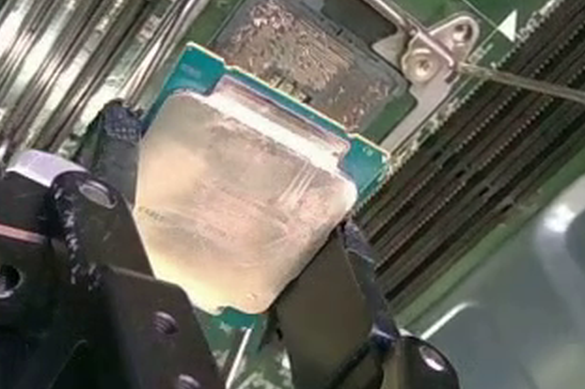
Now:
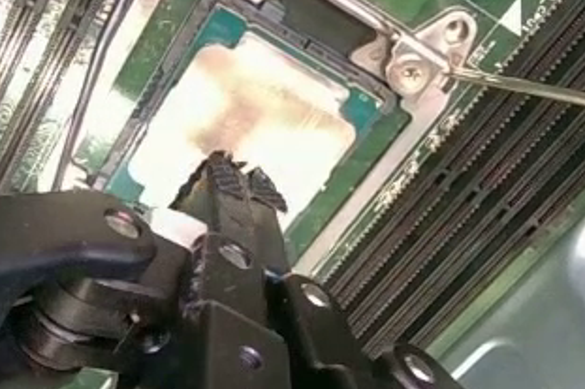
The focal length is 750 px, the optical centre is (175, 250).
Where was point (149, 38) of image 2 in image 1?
[208, 14]
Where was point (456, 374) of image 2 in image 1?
[431, 330]
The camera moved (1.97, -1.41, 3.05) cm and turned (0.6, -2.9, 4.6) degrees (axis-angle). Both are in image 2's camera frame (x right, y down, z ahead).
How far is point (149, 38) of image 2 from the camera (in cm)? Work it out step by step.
In image 1: (208, 14)
Lens distortion: small
With the camera's turn undone = (208, 14) rotated by (-0.6, 2.9, -4.6) degrees = (227, 19)
Disparity in x = 227 − 149 = 78 px
Pixels from centre = 227 − 175 = 52 px
Depth = (focal length × move right − pixels from centre × move ahead) / disparity = (750 × 1.97 − 52 × 3.05) / 78 = (1477.5 − 158.6) / 78 = 1318.9 / 78 = 16.9 cm
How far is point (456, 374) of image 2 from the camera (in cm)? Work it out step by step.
In image 1: (431, 330)
Lens distortion: small
With the camera's turn undone = (431, 330) rotated by (-0.6, 2.9, -4.6) degrees = (480, 317)
Disparity in y = 317 − 374 = -57 px
Pixels from centre = 317 − 250 = 67 px
Depth = (focal length × move down − pixels from centre × move ahead) / disparity = (750 × (-1.41) − 67 × 3.05) / (-57) = (-1057.5 − 204.35) / (-57) = -1261.85 / (-57) = 22.1 cm
